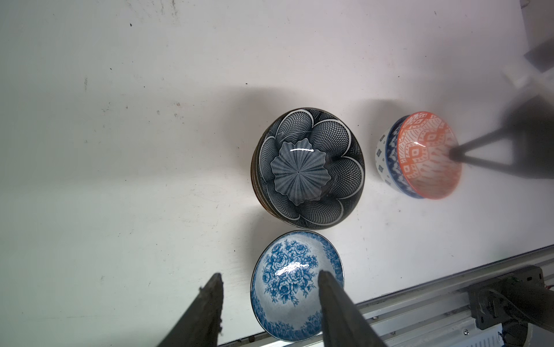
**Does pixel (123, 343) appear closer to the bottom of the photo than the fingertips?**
Yes.

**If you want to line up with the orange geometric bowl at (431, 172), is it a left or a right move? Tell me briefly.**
From what I can see, right.

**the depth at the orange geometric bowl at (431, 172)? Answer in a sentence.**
I'd say 30.9cm.

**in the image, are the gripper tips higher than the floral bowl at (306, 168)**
No.

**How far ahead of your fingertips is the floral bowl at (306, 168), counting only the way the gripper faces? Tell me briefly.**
About 15.1cm, forward only.

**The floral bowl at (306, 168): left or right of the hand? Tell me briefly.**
Right.

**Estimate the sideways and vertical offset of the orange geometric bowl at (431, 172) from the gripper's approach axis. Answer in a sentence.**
It's 25.2cm to the right and 5.3cm down.

